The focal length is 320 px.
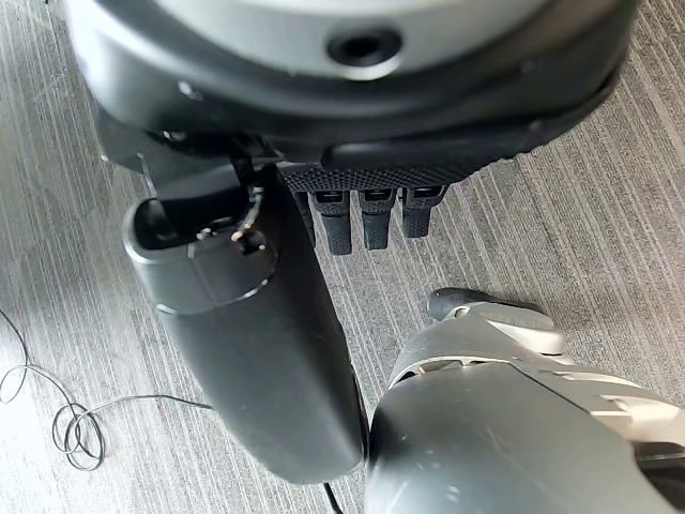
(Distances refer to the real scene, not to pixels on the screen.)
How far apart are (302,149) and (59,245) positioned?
1.066 meters

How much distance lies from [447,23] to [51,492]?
130.6 centimetres

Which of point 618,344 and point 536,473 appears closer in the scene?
point 536,473

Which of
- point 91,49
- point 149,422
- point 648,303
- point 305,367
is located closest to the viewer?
point 91,49

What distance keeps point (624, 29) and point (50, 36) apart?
1.317 m

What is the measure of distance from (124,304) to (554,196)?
36.31 inches

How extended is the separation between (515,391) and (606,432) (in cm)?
2.3

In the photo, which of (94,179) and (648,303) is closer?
(648,303)

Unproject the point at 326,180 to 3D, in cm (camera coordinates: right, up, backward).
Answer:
(-0.4, 2.5, -9.1)

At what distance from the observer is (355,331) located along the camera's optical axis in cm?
62.6

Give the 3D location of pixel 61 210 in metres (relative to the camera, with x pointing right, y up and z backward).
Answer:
(-0.728, 0.154, -0.835)

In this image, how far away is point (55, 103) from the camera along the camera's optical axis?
84.7 cm

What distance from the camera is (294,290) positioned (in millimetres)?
62

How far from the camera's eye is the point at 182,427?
713 mm

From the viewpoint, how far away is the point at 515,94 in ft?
0.164

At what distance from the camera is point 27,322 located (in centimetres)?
88.6

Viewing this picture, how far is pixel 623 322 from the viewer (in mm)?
525

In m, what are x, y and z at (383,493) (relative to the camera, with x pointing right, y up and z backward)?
(0.010, -0.051, -0.074)

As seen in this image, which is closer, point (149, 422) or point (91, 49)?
point (91, 49)

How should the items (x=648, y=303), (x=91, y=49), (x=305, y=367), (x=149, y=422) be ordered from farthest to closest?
(x=149, y=422), (x=648, y=303), (x=305, y=367), (x=91, y=49)

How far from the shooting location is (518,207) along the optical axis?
56.1cm

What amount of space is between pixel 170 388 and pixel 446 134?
0.827m

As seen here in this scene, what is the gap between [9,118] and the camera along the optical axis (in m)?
0.918
